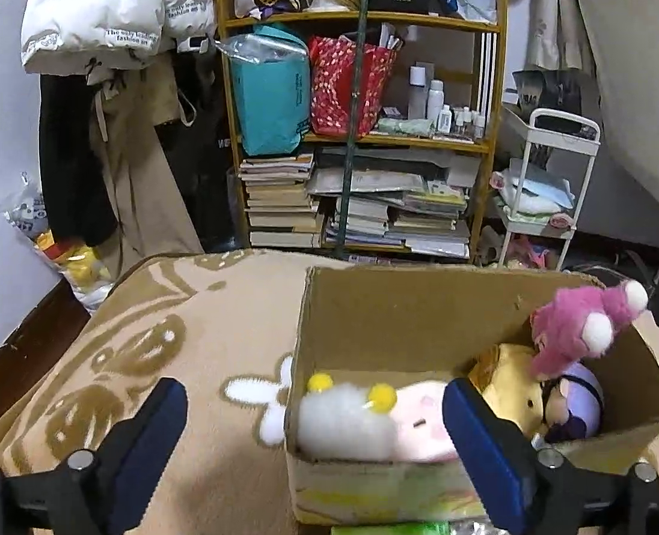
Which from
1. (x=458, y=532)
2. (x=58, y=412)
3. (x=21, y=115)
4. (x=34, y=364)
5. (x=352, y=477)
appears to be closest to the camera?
(x=352, y=477)

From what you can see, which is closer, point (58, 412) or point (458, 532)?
point (458, 532)

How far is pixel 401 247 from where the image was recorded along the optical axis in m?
1.055

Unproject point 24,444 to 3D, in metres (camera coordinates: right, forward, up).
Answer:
(-0.280, 0.224, -0.160)

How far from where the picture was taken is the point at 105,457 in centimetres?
6.2

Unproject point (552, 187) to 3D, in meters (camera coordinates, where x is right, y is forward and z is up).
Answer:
(0.591, 0.836, 0.217)

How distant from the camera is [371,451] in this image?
0.554 feet

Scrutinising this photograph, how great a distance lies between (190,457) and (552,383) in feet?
0.918

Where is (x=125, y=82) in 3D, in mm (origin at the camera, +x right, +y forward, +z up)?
(-487, 717, 456)

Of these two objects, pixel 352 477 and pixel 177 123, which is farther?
pixel 177 123

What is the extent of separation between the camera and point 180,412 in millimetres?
98

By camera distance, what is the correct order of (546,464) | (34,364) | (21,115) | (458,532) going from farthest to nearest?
(34,364) → (21,115) → (458,532) → (546,464)

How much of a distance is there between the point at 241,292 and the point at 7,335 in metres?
0.958

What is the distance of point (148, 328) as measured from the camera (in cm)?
36.4

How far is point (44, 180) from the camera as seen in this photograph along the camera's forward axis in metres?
0.704

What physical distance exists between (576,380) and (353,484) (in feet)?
0.588

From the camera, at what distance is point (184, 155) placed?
3.204 ft

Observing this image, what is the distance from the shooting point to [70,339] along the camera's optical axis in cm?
98.6

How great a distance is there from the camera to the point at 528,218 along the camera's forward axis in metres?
0.800

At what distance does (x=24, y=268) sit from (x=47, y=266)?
0.093 metres

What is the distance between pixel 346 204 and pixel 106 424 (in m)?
0.715

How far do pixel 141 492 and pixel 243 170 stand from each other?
37.28 inches

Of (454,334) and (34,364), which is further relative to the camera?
(34,364)
